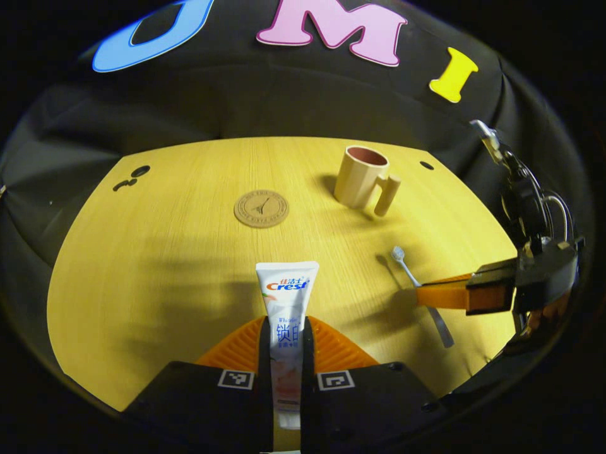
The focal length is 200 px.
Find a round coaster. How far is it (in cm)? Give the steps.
Position in the image: (261, 209)
Opposite edges: (234, 209), (288, 209)
Size in pixels = 288 − 234 = 54 px
Actual size ≈ 8.6 cm
Depth = focal length × actual size ÷ size in pixels = 200 × 8.6 ÷ 54 = 31.9 cm
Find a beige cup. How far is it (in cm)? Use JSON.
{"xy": [359, 178], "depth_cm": 29.1}
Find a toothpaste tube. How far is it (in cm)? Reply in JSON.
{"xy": [286, 315], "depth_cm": 13.0}
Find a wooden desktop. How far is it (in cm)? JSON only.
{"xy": [170, 265], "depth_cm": 23.7}
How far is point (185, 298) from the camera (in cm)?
21.0
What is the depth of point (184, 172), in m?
0.379
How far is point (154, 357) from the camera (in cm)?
15.0
